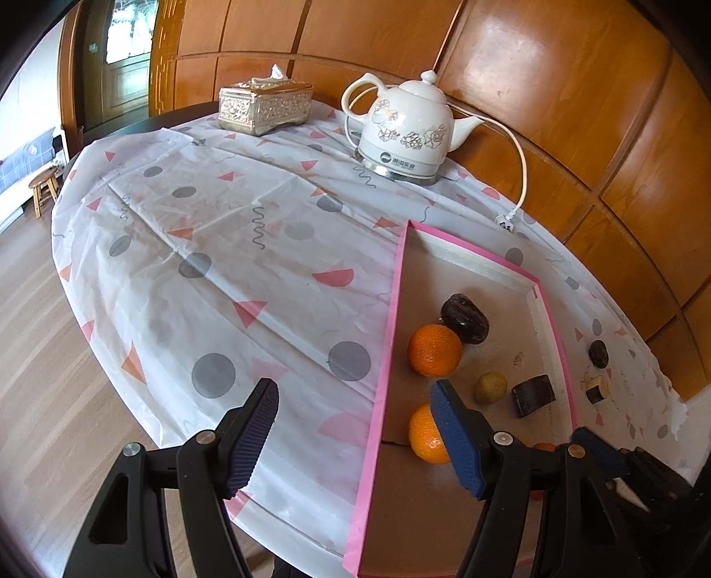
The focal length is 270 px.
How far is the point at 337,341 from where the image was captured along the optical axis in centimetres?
19.6

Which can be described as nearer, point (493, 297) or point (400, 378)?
point (400, 378)

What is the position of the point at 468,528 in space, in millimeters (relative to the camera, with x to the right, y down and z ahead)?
(78, 148, 128)

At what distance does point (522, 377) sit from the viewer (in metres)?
0.22

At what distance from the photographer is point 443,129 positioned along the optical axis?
13.31 inches

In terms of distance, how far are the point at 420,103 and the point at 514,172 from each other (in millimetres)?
237

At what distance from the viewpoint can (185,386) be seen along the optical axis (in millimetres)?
149

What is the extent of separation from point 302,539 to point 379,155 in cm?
47.1

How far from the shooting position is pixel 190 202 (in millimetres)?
254

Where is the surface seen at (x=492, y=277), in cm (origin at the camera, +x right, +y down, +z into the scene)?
(16.4, -3.9, 29.3)

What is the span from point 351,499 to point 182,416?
12.0cm

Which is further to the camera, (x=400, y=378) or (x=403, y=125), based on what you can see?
(x=403, y=125)

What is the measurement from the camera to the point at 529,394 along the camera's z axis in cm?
17.8

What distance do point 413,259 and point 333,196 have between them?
128mm

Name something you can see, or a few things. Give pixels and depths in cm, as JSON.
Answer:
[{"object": "orange", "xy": [425, 438], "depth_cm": 13.7}, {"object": "table", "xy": [213, 276], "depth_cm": 20.1}]

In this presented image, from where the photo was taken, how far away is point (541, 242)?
42.5 centimetres

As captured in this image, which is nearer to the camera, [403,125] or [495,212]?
[403,125]

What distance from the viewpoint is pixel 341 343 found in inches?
7.71
